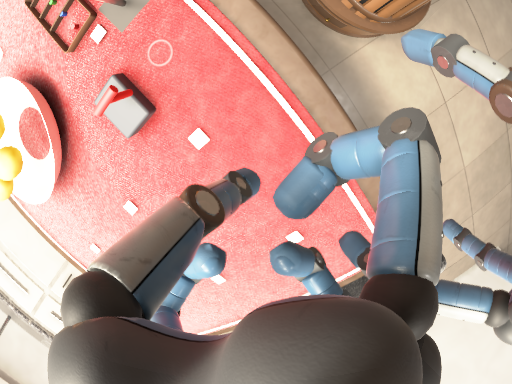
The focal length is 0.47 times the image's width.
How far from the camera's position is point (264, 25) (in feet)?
1.311

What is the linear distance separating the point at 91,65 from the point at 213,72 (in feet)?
1.021

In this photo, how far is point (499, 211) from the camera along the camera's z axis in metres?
1.448

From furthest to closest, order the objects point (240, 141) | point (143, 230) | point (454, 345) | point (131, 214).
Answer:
point (454, 345) > point (131, 214) > point (240, 141) > point (143, 230)

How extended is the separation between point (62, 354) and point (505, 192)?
8.648ft

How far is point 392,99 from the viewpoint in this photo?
1.117m

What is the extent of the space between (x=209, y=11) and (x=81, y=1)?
1.061 feet

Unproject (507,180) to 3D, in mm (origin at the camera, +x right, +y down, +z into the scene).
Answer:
(2191, -100, 1285)

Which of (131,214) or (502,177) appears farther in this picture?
(502,177)

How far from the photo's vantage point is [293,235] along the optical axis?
25.19 inches

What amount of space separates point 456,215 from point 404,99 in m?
1.131

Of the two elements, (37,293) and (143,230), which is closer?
(143,230)

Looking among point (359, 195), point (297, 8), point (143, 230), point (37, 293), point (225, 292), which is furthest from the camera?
point (37, 293)

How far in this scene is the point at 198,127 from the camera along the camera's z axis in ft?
1.667

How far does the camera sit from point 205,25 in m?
0.395

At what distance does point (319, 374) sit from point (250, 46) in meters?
0.501

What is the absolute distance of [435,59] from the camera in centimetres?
9.3

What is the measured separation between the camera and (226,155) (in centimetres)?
54.0

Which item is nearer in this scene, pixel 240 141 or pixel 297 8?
pixel 240 141

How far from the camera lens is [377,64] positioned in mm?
1030

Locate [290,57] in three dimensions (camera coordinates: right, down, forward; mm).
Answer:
(69, -270, 431)

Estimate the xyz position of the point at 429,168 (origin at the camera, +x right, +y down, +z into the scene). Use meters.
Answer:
(0.054, -0.007, 0.061)

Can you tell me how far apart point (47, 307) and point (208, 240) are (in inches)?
70.28
